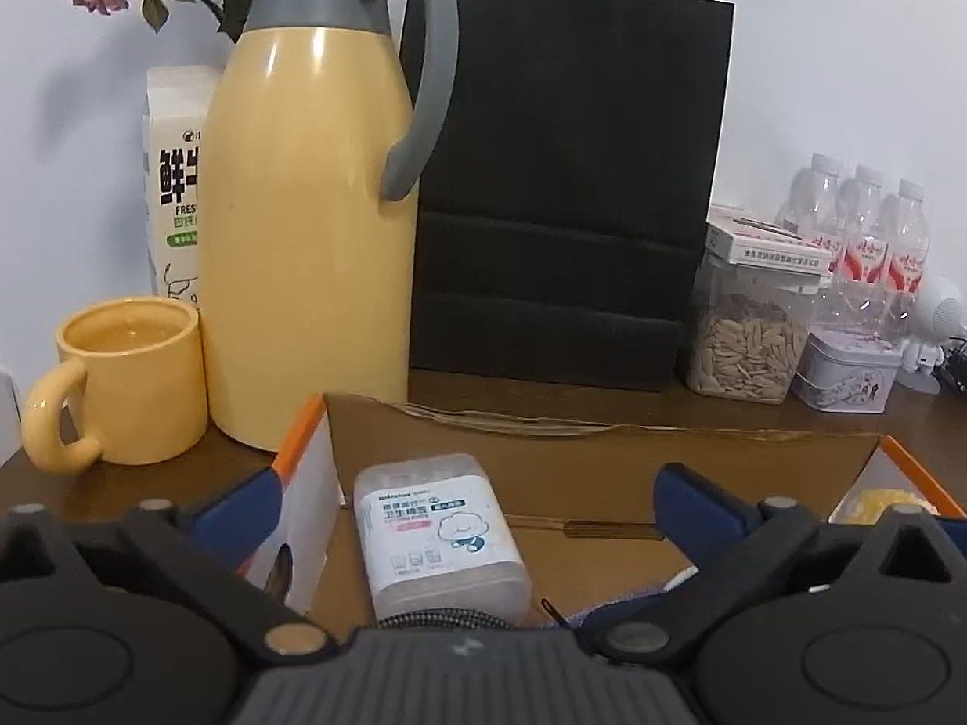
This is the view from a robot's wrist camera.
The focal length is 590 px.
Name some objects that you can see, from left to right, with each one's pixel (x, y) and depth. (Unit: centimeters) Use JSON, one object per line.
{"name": "yellow mug", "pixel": [130, 374], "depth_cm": 29.0}
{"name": "milk carton", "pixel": [179, 98], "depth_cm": 36.2}
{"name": "white plastic container", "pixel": [434, 533], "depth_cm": 23.2}
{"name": "cardboard box", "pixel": [575, 498], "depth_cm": 29.8}
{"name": "small white box", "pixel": [737, 239], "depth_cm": 39.3}
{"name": "clear plastic jar", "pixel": [750, 337], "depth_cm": 45.1}
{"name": "plastic water bottle", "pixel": [811, 210], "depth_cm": 51.1}
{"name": "white plastic container", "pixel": [838, 371], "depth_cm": 45.3}
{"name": "plastic water bottle", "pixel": [856, 301], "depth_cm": 51.3}
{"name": "plastic water bottle", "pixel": [907, 222], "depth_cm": 49.8}

